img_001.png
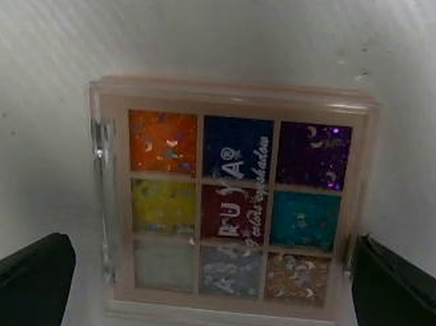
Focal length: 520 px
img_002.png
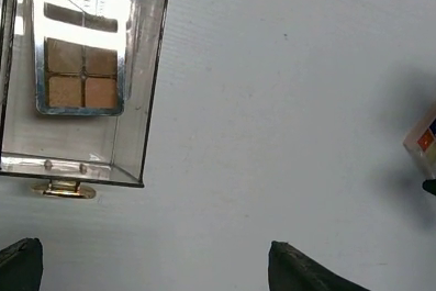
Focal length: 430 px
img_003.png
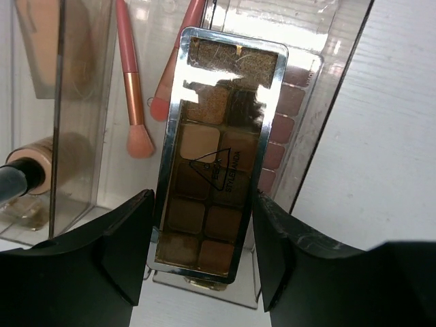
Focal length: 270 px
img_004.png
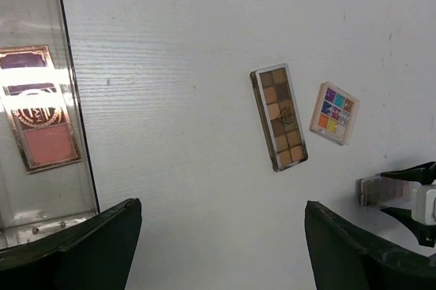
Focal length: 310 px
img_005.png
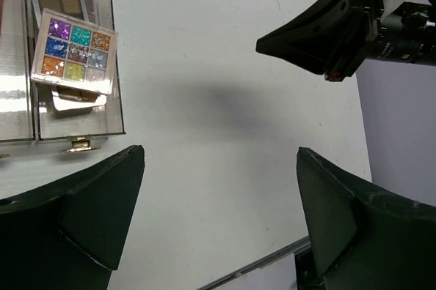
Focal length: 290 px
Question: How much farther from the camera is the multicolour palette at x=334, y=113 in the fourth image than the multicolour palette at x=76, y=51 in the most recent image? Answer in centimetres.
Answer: 15.4

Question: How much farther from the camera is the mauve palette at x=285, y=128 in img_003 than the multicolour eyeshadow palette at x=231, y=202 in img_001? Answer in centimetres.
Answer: 7.0

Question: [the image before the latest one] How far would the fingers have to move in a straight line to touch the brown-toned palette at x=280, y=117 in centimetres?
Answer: 27.0

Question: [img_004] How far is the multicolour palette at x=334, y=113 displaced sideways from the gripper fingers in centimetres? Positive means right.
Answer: +14.8

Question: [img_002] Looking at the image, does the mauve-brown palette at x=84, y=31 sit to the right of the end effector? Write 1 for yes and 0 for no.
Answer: 0

